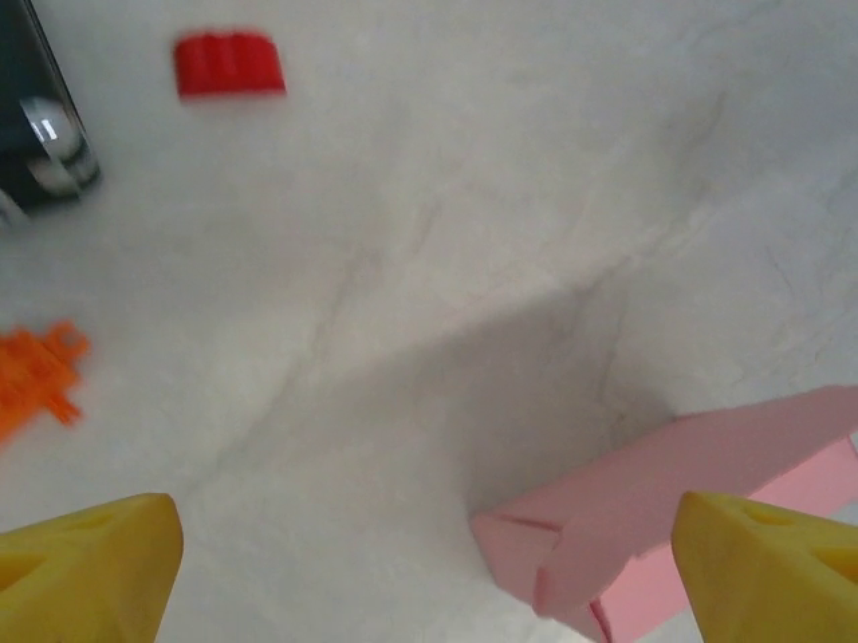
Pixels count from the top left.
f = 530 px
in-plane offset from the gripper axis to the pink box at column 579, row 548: right by 2.1 inches and down by 3.1 inches
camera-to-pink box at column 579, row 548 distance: 7.2 inches
